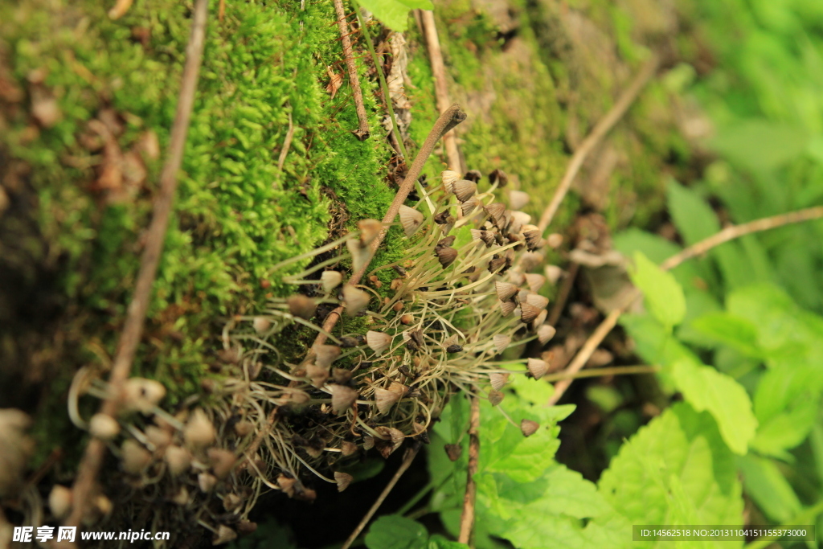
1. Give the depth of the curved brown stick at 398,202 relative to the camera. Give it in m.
0.247 metres
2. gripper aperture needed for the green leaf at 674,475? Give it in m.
0.068 metres
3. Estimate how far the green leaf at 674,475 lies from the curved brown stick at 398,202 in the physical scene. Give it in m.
0.182 metres
